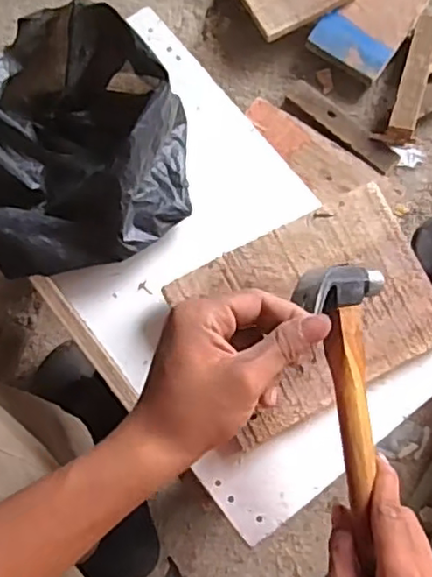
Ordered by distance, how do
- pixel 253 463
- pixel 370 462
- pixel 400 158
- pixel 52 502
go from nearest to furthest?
pixel 52 502 → pixel 370 462 → pixel 253 463 → pixel 400 158

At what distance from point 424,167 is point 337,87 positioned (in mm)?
156

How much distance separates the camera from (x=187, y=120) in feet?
1.808

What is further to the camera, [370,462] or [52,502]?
[370,462]

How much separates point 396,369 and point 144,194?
0.245 meters

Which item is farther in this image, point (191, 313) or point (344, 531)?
point (344, 531)

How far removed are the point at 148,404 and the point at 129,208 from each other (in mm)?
185

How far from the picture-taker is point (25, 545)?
1.083 feet

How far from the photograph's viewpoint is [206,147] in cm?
55.0

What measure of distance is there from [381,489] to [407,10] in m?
0.666

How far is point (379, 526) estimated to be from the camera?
1.344 ft

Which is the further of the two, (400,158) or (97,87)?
(400,158)

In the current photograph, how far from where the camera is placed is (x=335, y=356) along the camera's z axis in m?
0.432

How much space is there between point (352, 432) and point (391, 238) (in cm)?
17.0

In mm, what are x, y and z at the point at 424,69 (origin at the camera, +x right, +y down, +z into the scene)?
(264, -277, 806)

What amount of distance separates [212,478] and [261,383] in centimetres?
17.4

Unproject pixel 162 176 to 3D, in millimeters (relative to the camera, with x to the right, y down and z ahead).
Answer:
(-45, -92, 520)

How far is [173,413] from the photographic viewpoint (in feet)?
1.144

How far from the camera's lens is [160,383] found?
356 mm

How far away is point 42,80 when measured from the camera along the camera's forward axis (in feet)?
1.790

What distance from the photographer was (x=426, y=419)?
0.752 meters

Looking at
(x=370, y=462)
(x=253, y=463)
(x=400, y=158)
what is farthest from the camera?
(x=400, y=158)

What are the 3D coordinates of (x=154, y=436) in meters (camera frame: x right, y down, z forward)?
(-0.034, 0.082, 0.348)
